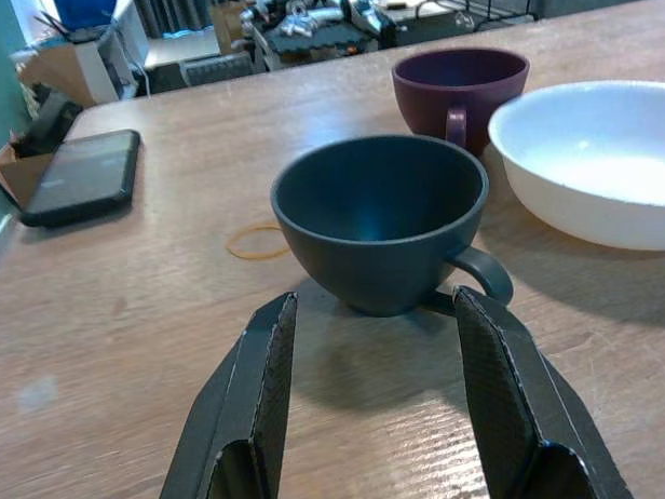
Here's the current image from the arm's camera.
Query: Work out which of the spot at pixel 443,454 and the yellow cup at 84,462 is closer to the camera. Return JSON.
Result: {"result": null}
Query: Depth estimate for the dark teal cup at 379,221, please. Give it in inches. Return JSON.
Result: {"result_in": 9.6}
